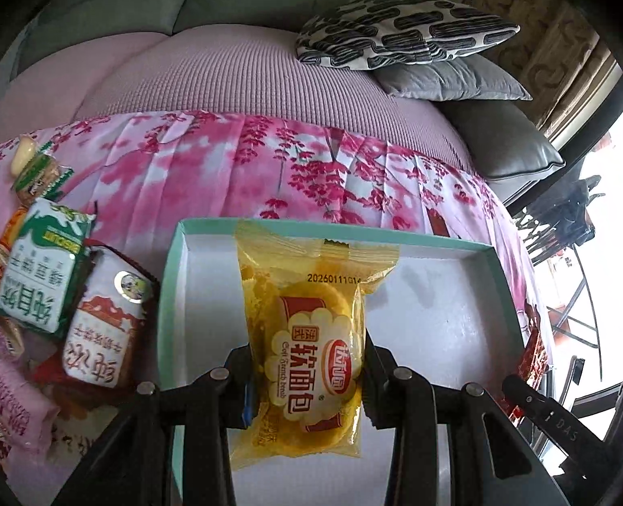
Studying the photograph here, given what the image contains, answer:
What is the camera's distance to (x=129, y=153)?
163 mm

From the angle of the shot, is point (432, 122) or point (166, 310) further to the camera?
point (432, 122)

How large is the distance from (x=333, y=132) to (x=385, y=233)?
0.543 feet

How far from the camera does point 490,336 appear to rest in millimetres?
196

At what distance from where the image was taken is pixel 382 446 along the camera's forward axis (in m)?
0.120

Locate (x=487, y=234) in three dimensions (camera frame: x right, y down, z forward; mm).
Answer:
(245, -29, 282)

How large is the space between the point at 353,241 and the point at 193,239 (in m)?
0.103

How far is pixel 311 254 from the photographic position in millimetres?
99

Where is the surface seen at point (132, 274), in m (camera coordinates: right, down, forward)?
(-0.090, 0.010, 0.101)

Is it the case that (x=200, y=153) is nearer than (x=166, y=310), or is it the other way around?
(x=166, y=310)

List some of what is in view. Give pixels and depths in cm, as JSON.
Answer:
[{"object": "pink printed cloth", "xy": [228, 165], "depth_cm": 19.0}, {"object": "teal-rimmed tray", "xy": [168, 310], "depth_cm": 10.4}, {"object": "sofa", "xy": [236, 72], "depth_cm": 26.9}]

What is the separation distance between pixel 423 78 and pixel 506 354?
18.46 inches

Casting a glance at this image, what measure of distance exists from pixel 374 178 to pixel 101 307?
0.827 ft

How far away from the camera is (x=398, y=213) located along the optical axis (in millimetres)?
230

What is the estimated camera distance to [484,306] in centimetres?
21.2

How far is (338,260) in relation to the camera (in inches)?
3.93

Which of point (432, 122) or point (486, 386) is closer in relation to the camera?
point (486, 386)

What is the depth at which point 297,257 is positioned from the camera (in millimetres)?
97
